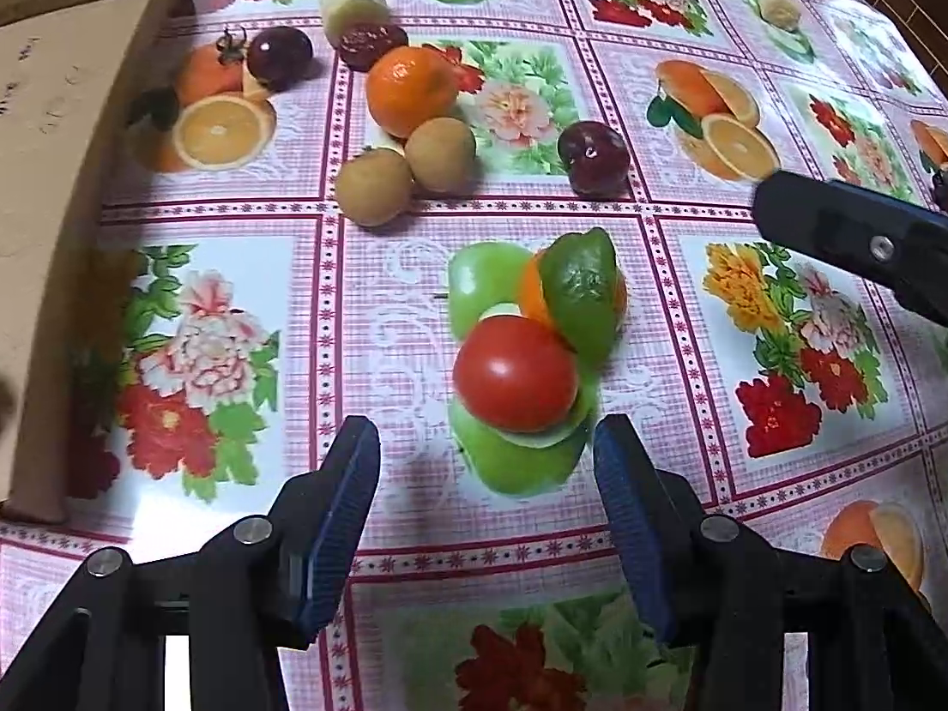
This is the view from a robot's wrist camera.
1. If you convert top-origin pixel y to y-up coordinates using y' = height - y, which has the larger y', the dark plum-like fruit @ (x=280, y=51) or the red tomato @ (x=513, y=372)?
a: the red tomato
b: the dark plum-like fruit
b
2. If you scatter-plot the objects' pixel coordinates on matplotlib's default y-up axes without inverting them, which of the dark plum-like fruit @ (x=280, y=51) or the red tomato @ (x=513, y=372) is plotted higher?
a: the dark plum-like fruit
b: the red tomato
b
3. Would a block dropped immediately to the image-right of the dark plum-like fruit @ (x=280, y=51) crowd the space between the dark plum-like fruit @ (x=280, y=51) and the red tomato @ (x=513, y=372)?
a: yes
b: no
a
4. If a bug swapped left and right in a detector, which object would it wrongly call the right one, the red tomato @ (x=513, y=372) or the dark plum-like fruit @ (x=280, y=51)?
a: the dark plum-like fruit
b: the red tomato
a
